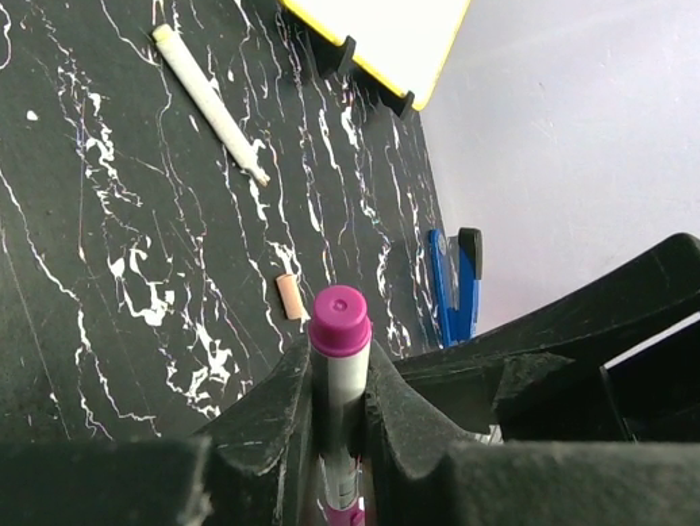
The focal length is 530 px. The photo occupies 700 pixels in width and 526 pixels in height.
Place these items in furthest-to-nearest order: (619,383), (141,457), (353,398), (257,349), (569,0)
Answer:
(569,0) > (257,349) > (619,383) > (353,398) > (141,457)

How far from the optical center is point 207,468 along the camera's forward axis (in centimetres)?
4.0

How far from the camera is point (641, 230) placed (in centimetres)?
67.3

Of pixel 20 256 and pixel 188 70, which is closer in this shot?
pixel 20 256

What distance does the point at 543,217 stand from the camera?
719mm

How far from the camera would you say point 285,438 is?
7.8 centimetres

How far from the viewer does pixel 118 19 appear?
0.907 feet

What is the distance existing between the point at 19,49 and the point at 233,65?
0.15 meters

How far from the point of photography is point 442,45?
60.1 centimetres

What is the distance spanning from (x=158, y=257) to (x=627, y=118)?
1.995 feet

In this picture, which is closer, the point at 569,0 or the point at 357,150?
the point at 357,150

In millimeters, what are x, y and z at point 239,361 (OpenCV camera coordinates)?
(-66, 59, 316)

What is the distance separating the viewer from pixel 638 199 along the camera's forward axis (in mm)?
667

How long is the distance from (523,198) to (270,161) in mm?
451

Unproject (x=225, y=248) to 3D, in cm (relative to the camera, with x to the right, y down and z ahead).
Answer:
(-7.6, -0.9, 32.2)

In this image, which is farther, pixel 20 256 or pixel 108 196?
pixel 108 196

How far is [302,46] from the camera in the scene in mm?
451

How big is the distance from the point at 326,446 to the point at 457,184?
0.67 metres

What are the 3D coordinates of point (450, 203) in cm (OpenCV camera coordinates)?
(14.3, -8.4, 75.7)

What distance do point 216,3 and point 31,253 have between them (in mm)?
223

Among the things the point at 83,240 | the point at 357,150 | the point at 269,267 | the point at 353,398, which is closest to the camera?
the point at 353,398

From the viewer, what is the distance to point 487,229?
753mm

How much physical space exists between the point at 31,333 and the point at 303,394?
0.16 meters
